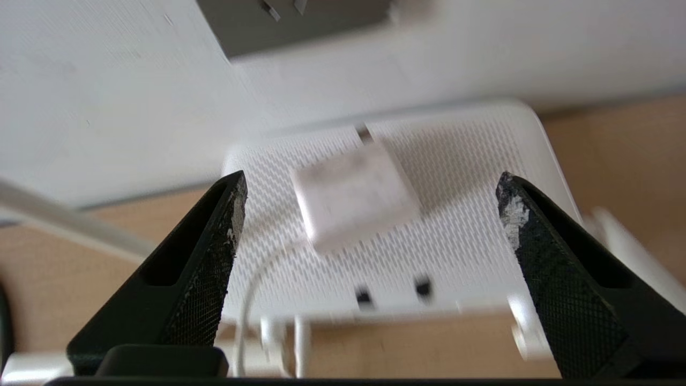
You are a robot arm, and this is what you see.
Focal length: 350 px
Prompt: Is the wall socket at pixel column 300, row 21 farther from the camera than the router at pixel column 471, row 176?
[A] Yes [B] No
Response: B

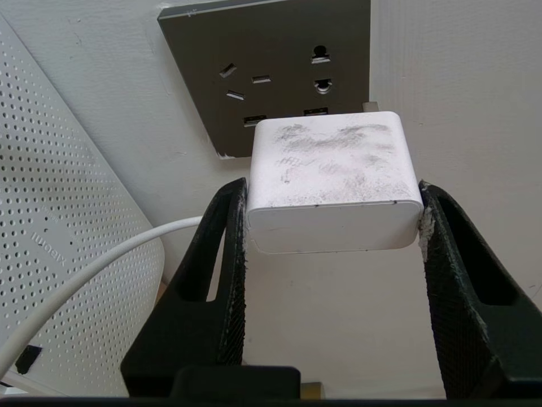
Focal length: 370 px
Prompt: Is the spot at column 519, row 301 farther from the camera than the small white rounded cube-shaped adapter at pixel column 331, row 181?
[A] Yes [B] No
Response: B

